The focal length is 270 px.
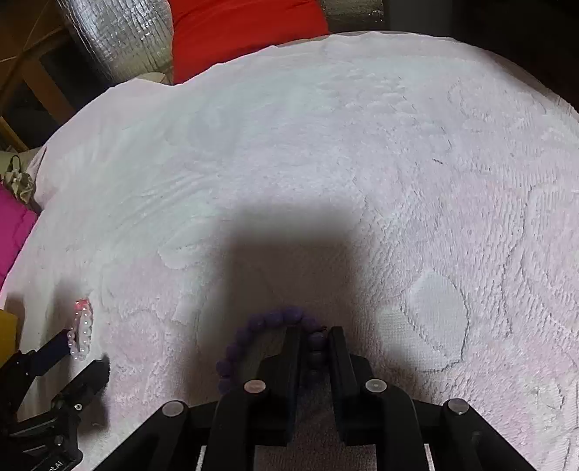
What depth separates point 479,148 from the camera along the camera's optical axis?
150 mm

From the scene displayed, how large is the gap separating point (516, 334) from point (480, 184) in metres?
0.093

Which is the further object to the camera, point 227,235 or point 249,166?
point 249,166

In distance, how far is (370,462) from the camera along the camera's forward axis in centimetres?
7.9

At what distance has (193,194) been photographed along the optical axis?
0.644 ft

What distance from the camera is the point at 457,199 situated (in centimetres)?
13.4

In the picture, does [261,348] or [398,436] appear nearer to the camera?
[398,436]

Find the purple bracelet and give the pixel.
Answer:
(263,320)

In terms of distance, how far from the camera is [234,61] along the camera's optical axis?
40.1 centimetres

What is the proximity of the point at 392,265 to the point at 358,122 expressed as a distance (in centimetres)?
12.4

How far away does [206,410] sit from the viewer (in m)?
0.068

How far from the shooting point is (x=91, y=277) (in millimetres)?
192

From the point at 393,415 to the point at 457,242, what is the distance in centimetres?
10.0

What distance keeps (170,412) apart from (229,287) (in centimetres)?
8.5

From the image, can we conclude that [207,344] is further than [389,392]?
Yes

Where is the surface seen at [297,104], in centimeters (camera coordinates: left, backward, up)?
(-0.5, -23.2, 12.4)

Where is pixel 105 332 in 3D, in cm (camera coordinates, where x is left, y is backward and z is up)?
(13.7, -15.5, -6.6)

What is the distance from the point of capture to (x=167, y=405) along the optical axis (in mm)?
64
